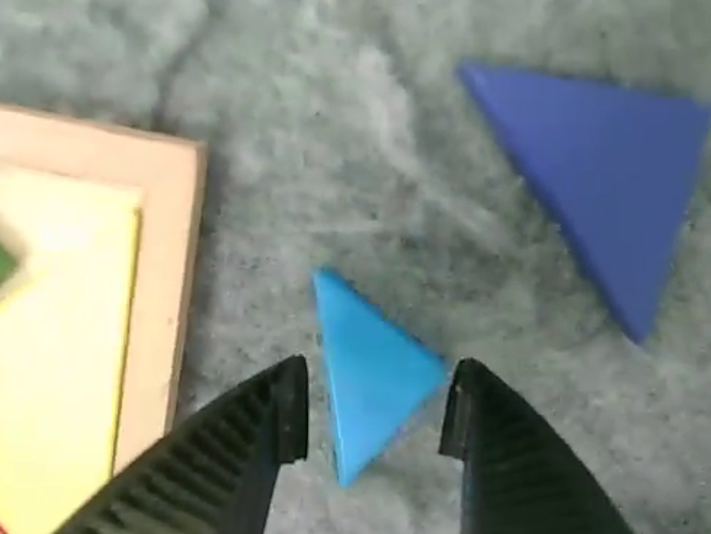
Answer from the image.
<question>I need the actual distance from the spot at pixel column 355, row 214 to the spot at pixel column 288, row 166, not the on-screen one.</question>
<answer>0.017 m</answer>
<question>What's the range from the camera to the spot at pixel column 109, row 421?</question>
<answer>0.138 m</answer>
<question>Estimate how far the spot at pixel column 176, row 150 lies from the spot at pixel column 404, row 432 in the physical scene.</question>
<answer>0.078 m</answer>
<question>which one is more distant the spot at pixel column 194, row 472 or the spot at pixel column 355, row 214</question>
<answer>The spot at pixel column 355, row 214</answer>
